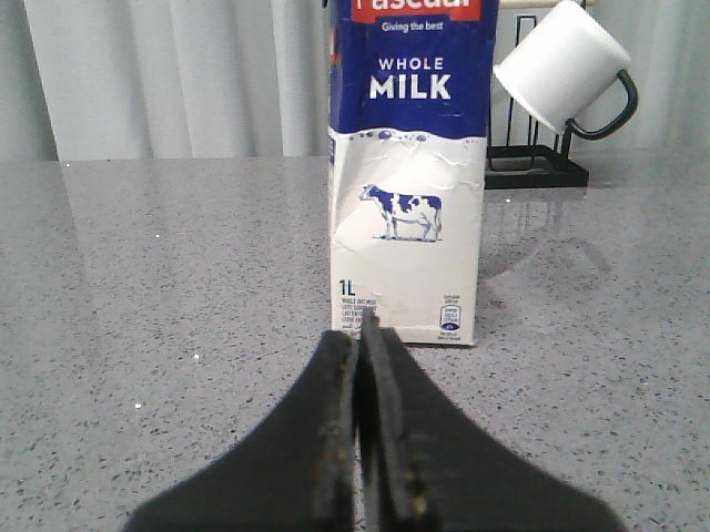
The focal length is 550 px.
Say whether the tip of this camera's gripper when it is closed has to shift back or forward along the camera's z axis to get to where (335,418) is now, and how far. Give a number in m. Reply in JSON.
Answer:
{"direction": "back", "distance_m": 0.039}

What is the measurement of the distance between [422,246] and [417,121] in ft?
0.196

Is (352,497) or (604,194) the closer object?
(352,497)

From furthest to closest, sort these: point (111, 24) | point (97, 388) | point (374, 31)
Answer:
point (111, 24) > point (97, 388) > point (374, 31)

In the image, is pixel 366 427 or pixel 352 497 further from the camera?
pixel 366 427

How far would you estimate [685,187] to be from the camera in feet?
1.782

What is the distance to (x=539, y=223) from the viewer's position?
1.523 ft

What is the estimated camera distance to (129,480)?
0.700ft

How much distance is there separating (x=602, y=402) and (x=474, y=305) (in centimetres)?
7.2

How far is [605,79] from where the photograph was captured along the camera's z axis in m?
0.492

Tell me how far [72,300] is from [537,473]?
1.160ft

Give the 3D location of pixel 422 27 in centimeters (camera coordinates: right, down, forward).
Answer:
(2.8, -9.2, 23.3)

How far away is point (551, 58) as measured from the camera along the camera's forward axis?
484mm

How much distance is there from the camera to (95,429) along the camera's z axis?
24.0 centimetres

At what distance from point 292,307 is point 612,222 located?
0.950ft

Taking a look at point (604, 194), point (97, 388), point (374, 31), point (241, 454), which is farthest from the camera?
point (604, 194)

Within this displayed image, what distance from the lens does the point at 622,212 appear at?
485 mm

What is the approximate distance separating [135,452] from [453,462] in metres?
0.201

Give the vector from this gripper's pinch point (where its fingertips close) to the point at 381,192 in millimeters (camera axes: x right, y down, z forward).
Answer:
(13, -58, 144)

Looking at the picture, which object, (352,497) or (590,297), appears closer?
(352,497)

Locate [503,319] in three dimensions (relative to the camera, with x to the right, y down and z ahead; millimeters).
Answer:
(86, 44, 318)

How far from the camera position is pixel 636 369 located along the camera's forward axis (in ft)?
0.893

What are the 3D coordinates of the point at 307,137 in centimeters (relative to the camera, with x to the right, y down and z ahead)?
(-6.2, -13.7, 70.4)

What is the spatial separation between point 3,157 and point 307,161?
0.391m

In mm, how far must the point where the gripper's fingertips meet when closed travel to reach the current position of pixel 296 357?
176

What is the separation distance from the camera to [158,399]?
0.258m

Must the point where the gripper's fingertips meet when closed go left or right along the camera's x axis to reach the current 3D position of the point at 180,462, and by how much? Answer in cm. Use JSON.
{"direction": "left", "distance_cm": 7.0}
